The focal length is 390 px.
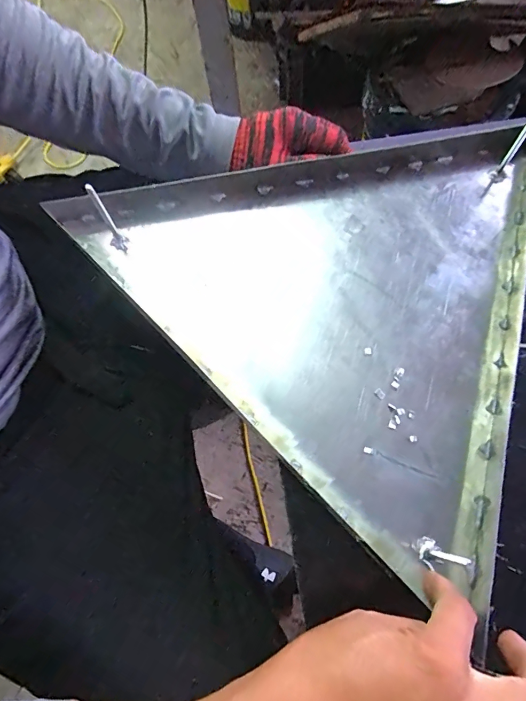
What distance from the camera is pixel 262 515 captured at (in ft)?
2.69

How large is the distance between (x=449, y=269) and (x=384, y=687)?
30.9 centimetres

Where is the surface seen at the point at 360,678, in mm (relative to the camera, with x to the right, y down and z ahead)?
(44, 147, 162)

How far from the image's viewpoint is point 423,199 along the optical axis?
0.38 metres

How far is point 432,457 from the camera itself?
0.28 m

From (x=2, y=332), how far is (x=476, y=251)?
1.377 ft

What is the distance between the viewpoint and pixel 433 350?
1.044ft

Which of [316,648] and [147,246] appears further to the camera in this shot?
[147,246]

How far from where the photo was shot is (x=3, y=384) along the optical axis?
0.35m

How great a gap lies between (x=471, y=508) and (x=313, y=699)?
6.90 inches

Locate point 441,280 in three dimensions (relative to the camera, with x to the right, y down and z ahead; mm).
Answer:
(159, -62, 341)

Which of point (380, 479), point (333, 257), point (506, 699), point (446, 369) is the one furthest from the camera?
point (333, 257)

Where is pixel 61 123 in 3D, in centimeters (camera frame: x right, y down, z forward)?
(-17.7, -20.0, 38.3)

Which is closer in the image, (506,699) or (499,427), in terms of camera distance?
(506,699)

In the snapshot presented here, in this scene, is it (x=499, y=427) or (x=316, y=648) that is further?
(x=499, y=427)

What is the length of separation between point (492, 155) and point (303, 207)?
0.20m

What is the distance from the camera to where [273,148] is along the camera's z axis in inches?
14.74

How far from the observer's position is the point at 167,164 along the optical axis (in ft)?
1.31

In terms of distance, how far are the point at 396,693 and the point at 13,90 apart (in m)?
0.49

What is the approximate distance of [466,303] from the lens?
1.087 ft

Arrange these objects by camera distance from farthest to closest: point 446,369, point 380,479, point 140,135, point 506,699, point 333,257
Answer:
point 140,135, point 333,257, point 446,369, point 380,479, point 506,699

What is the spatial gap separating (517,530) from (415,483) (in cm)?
8.2

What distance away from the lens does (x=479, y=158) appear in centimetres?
40.0
